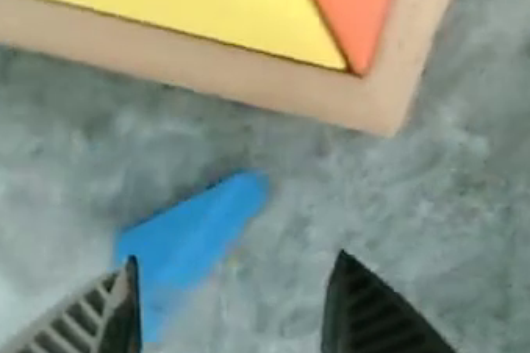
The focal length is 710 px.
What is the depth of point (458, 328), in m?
0.154
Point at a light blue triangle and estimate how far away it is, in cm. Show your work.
Location: (189, 239)
Edge pixels: (150, 216), (213, 265)
Size in pixels = sqrt((213 - 150)**2 + (265 - 216)**2) = 80 px
True size ~ 1.7 cm
Depth = focal length * true size / size in pixels = 710 * 1.7 / 80 = 15.1 cm
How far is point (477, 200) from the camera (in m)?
0.143
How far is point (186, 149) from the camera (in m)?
0.146
